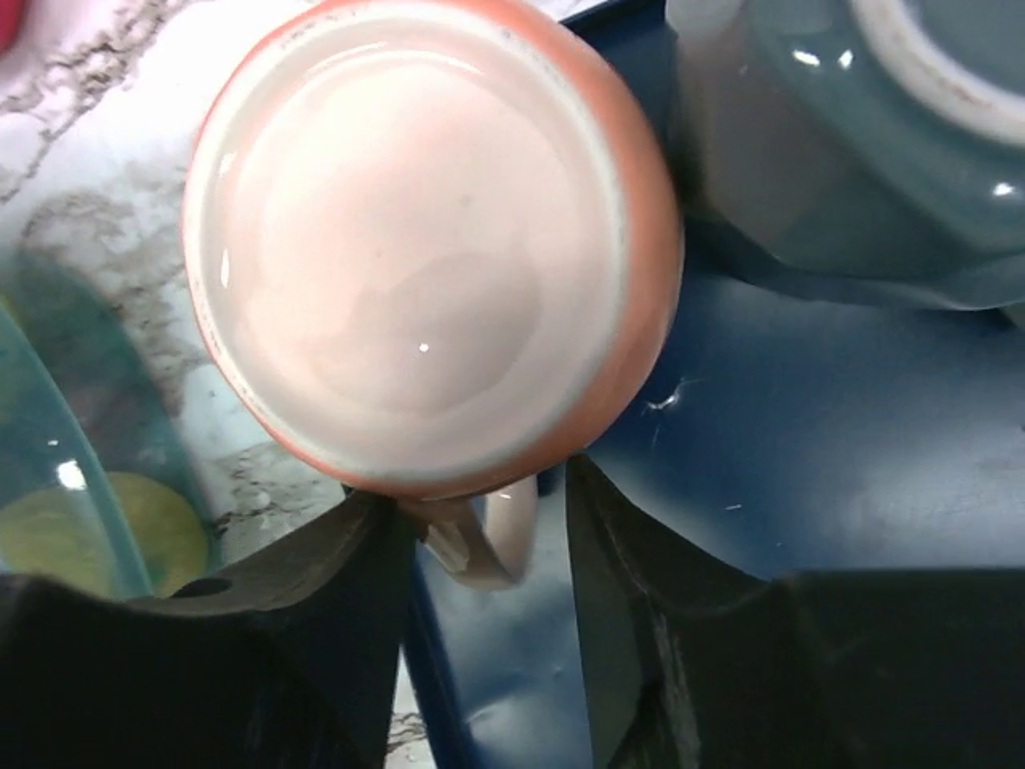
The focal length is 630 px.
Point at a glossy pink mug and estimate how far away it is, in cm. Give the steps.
Location: (425, 241)
Edges: (213, 104), (638, 387)
Size in pixels = √((638 - 213)² + (387 - 104)²) = 511 px
True size ≈ 7.4 cm
Distance from the camera = focal length · true size / size in pixels = 630 · 7.4 / 511 = 9.1 cm
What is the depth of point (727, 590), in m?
0.07
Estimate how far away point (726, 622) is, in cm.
4.1
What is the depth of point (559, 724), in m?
0.21
